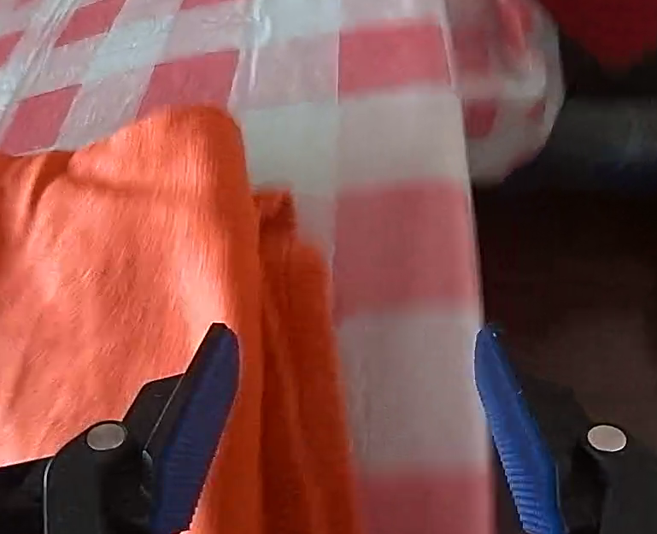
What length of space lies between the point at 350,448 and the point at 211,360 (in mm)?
73

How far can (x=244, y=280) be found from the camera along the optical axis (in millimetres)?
164

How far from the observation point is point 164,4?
1.107ft

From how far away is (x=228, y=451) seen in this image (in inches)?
5.48

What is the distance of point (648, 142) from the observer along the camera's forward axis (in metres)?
0.65

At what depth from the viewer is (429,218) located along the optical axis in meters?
0.20

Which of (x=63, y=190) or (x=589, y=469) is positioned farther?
(x=63, y=190)

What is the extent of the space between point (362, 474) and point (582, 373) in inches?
28.23

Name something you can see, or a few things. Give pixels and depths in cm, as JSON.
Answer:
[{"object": "desk", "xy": [271, 25], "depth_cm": 29.2}]

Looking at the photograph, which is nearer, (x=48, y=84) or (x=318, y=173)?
(x=318, y=173)

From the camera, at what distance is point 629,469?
6.6cm

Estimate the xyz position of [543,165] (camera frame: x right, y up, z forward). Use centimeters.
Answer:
(32.3, 14.8, 73.1)

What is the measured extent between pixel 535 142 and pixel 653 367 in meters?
0.43

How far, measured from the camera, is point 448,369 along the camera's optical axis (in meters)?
0.17

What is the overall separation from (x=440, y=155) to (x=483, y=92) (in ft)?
1.12

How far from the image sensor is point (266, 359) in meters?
0.16

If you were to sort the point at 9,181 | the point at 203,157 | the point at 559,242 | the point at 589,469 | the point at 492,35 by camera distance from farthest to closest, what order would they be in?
the point at 559,242 → the point at 492,35 → the point at 9,181 → the point at 203,157 → the point at 589,469

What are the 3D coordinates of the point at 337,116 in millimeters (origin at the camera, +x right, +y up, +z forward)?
(4, 71, 242)
